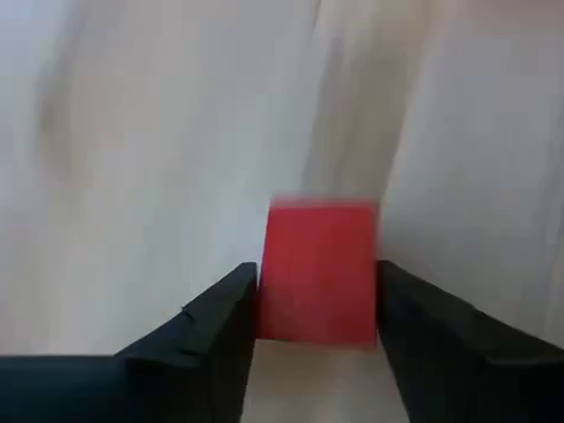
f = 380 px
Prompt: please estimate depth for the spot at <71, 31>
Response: 12.9 centimeters

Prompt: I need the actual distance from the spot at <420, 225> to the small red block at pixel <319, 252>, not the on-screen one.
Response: 3.2 centimeters

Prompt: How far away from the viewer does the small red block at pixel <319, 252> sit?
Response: 10.3 centimeters

